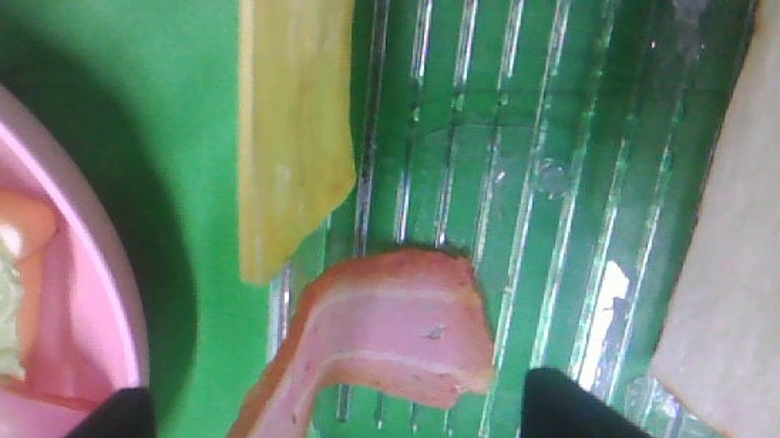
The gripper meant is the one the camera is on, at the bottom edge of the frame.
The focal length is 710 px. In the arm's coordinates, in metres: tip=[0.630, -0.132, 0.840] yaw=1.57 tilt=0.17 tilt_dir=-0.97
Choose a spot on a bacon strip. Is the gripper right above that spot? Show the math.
Bacon strip: at (392, 323)
Where the gripper would land: (362, 214)
Offset right in the picture ≈ 0.011 m
Offset up in the picture ≈ -0.032 m
Picture right, in the arm's axes = (cos(yaw), sin(yaw)) = (cos(1.57), sin(1.57)) = (0.001, 1.000)
Picture up, in the arm's axes = (-sin(yaw), cos(yaw)) = (-1.000, 0.001)
Move = offset right × picture right + offset up × picture up = 0.011 × (0.001, 1.000) + (-0.032) × (-1.000, 0.001) = (0.032, 0.011) m
New position = tip + move = (0.630, -0.132) + (0.032, 0.011) = (0.662, -0.121) m
Length of the move = √(0.032² + 0.011²) = 0.034 m
Lined up (within 0.02 m)? 0.034 ≥ 0.02, so no
